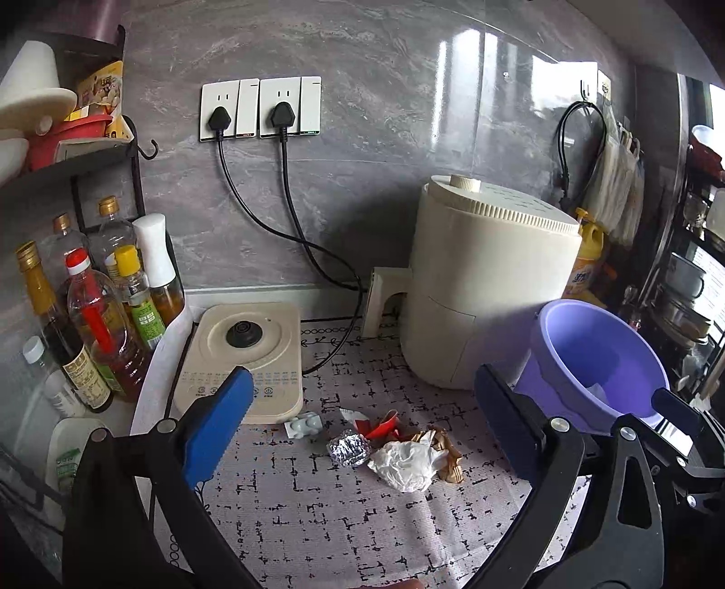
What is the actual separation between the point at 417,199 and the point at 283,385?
349 millimetres

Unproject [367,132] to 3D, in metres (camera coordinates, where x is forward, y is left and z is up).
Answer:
(0.367, -0.008, 0.234)

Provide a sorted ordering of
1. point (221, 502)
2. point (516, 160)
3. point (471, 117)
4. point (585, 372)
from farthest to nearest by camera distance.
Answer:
1. point (516, 160)
2. point (471, 117)
3. point (585, 372)
4. point (221, 502)

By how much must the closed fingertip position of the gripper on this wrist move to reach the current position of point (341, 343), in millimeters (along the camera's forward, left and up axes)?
(269, 28, -42)

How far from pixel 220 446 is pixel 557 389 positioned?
0.24 m

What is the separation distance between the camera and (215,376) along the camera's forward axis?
12.51 inches

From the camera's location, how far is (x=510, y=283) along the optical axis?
263 mm

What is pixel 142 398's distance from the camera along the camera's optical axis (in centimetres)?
25.2

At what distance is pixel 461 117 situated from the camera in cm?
37.3

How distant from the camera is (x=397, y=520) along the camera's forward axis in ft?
0.69

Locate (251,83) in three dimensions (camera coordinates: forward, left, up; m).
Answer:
(0.285, 0.152, 0.286)

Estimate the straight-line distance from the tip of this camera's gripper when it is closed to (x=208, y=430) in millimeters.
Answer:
77

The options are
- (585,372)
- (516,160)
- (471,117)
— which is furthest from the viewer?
(516,160)

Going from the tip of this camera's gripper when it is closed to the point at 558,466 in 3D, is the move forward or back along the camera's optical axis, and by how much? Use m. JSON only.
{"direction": "back", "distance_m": 0.084}

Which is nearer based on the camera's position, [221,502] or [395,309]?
[221,502]

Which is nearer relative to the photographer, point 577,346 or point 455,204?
point 455,204

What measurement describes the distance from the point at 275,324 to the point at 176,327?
16.9 cm

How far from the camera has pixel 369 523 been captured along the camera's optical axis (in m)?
0.21

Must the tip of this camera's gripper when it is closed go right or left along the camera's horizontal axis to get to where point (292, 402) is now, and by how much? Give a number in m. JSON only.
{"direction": "left", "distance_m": 0.081}

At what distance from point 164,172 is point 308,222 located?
0.25 meters

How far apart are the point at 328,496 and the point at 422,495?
10.0 cm

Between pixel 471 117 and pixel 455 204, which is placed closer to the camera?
pixel 455 204

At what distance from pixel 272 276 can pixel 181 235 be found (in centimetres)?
17.4

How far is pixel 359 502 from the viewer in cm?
22.7

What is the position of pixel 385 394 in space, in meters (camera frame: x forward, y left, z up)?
(0.356, -0.032, -0.140)

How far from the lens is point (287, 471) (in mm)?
250

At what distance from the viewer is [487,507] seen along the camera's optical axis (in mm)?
213
